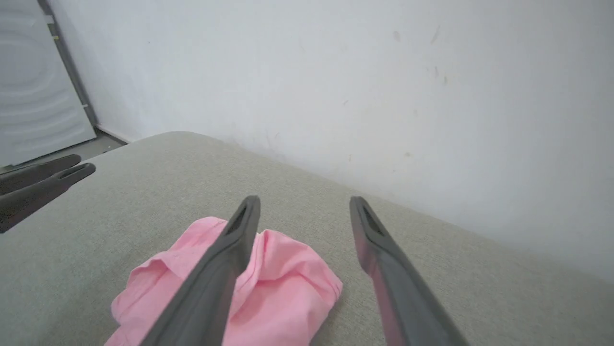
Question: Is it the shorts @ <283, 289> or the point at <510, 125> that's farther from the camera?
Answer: The point at <510, 125>.

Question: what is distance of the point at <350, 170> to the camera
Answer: ~580 mm.

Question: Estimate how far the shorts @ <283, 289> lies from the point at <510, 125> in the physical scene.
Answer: ~427 mm.

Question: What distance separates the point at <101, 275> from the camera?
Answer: ~265 mm.

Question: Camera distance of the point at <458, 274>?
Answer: ~285 mm.

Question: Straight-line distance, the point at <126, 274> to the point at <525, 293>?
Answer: ~467 mm.

